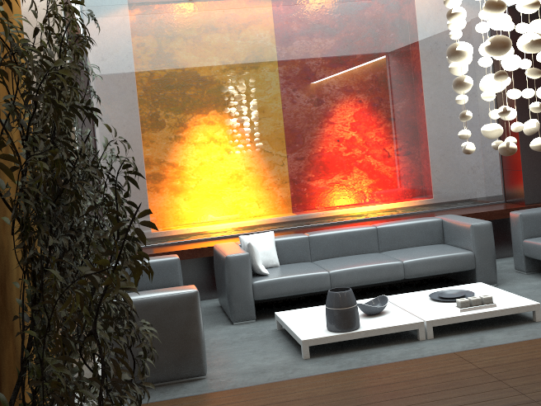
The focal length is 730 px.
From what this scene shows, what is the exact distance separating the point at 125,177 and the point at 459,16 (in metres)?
2.34

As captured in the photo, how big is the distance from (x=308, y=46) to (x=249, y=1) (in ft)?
2.89

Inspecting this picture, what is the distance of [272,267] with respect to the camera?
7514mm

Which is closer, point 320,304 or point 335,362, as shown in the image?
point 335,362

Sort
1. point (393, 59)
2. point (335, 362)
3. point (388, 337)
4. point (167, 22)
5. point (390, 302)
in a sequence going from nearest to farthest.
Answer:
point (335, 362) → point (388, 337) → point (390, 302) → point (167, 22) → point (393, 59)

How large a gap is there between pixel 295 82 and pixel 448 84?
77.2 inches

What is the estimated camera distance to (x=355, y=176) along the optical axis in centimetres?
892

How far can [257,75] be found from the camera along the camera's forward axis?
8.59 m

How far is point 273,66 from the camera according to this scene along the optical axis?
862cm

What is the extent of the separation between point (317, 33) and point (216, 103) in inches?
59.1

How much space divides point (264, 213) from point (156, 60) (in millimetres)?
2186

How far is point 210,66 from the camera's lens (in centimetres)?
847

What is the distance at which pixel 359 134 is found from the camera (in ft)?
29.2

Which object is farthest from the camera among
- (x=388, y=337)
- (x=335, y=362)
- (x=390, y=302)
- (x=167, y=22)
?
(x=167, y=22)

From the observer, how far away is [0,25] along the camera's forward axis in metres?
3.59

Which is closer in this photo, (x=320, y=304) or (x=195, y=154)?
(x=320, y=304)

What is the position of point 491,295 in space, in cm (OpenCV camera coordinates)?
(182, 76, 609)

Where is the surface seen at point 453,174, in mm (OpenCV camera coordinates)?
(2300, -359, 9178)

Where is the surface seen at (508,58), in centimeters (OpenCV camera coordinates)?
(139, -85, 424)

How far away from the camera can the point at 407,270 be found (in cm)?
723

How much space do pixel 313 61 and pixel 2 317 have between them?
6.40 m

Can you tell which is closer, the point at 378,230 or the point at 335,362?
the point at 335,362

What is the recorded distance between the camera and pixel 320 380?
16.8 ft
